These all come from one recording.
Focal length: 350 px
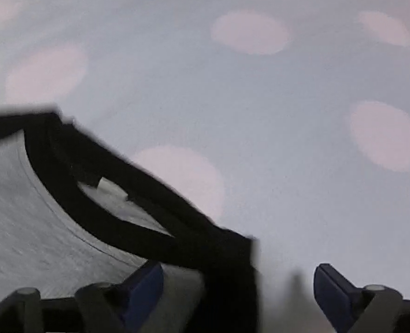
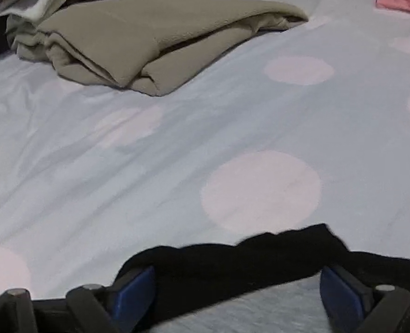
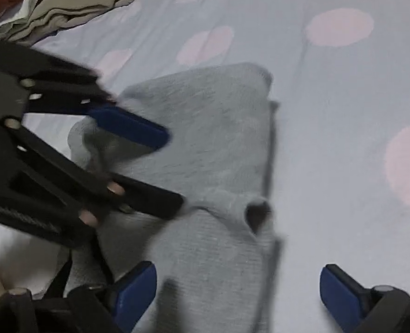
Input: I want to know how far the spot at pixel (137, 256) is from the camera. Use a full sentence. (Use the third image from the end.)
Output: The estimated depth of the spot at pixel (137, 256) from the camera is 17.4cm.
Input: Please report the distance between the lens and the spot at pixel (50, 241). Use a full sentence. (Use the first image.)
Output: The spot at pixel (50, 241) lies at roughly 18.7cm from the camera.
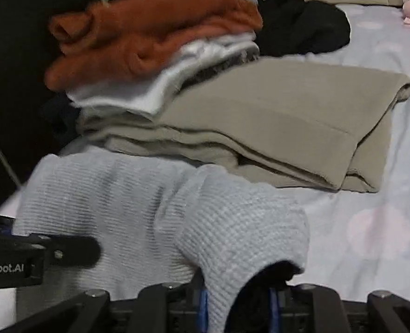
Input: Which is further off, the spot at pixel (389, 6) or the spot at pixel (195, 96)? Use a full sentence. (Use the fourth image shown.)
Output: Comparing the spot at pixel (389, 6) with the spot at pixel (195, 96), the object at greater depth is the spot at pixel (389, 6).
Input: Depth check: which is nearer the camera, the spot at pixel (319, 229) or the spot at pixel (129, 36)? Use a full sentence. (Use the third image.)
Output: Comparing the spot at pixel (319, 229) and the spot at pixel (129, 36), the smaller distance from the camera belongs to the spot at pixel (319, 229).
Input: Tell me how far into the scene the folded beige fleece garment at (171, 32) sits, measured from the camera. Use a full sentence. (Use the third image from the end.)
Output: In camera coordinates, the folded beige fleece garment at (171, 32) has a depth of 35.7cm.
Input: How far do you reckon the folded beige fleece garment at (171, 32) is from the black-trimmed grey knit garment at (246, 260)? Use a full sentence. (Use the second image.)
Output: The direct distance between the folded beige fleece garment at (171, 32) and the black-trimmed grey knit garment at (246, 260) works out to 29.2cm.
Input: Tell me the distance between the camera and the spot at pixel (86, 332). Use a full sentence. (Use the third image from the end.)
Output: Relative to the camera, the spot at pixel (86, 332) sits at a depth of 7.0cm.
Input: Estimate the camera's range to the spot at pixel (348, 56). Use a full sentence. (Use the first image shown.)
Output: The spot at pixel (348, 56) appears at a camera distance of 30.6cm.
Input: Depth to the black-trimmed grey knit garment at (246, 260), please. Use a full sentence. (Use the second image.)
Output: From where the picture was taken, the black-trimmed grey knit garment at (246, 260) is about 13.4cm away.
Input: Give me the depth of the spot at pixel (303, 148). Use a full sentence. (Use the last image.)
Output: By my estimate, the spot at pixel (303, 148) is 37.0cm from the camera.
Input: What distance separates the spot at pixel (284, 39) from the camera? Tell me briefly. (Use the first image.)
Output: The depth of the spot at pixel (284, 39) is 30.6cm.
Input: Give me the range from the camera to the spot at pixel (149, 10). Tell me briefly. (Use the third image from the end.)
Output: The spot at pixel (149, 10) sits 40.8cm from the camera.
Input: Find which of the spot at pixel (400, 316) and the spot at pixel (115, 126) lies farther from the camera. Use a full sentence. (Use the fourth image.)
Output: Checking the spot at pixel (400, 316) against the spot at pixel (115, 126), the farther from the camera turns out to be the spot at pixel (115, 126).
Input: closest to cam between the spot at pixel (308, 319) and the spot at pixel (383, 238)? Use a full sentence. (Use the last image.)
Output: Measured from the camera, the closer of the spot at pixel (308, 319) and the spot at pixel (383, 238) is the spot at pixel (308, 319).
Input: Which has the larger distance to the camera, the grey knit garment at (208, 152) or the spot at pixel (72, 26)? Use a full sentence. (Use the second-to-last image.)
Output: In terms of distance to the camera, between the grey knit garment at (208, 152) and the spot at pixel (72, 26) the larger belongs to the spot at pixel (72, 26).
